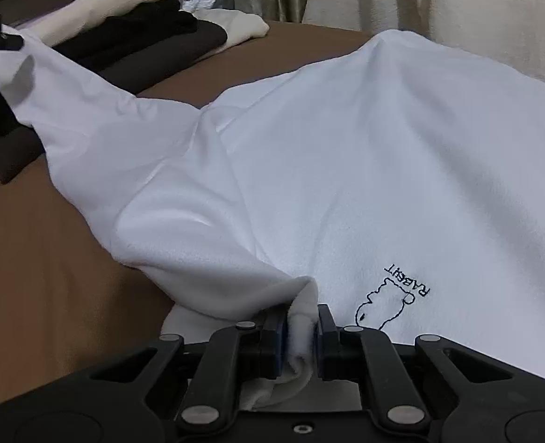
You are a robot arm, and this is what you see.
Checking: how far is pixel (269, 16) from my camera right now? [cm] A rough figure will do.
About 106 cm from the camera.

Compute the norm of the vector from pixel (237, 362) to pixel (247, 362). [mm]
10 mm or so.

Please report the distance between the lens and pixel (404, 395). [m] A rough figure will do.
Depth: 0.06 m.

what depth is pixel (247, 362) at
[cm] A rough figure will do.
Estimated at 9 cm.

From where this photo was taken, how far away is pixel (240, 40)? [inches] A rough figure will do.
The camera is 20 in from pixel (240, 40).

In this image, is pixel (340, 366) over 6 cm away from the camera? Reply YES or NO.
YES.

